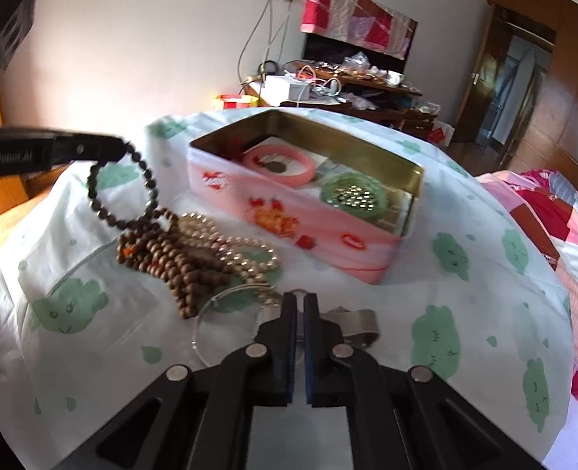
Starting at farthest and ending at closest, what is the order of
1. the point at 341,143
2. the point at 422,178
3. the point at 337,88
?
the point at 337,88, the point at 341,143, the point at 422,178

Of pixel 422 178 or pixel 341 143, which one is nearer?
pixel 422 178

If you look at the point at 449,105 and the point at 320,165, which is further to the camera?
the point at 449,105

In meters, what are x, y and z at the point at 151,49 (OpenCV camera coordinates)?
(-0.753, -0.999, 0.955)

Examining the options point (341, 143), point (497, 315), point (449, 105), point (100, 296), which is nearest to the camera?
point (100, 296)

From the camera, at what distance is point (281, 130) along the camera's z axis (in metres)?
0.31

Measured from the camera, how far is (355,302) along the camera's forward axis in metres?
0.17

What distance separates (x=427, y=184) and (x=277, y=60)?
4.779ft

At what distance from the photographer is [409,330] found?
0.15 metres

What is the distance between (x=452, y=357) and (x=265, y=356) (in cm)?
14.4

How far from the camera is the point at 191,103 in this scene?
1308 mm

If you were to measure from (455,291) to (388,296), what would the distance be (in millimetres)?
68

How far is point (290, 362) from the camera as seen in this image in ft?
0.24

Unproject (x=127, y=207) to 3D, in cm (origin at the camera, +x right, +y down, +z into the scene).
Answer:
(-14.1, -2.4, 18.9)

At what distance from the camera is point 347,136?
0.27 m

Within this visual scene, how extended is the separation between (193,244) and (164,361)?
0.09m

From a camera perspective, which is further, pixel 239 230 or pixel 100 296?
pixel 239 230

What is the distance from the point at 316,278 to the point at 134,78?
1516 mm

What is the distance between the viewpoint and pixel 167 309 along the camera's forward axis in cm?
14.1

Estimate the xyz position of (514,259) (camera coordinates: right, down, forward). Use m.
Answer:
(0.264, 0.029, 0.211)

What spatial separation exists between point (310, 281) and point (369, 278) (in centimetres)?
4.3

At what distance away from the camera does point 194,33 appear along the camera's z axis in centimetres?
99.9

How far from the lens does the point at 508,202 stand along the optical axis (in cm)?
41.2
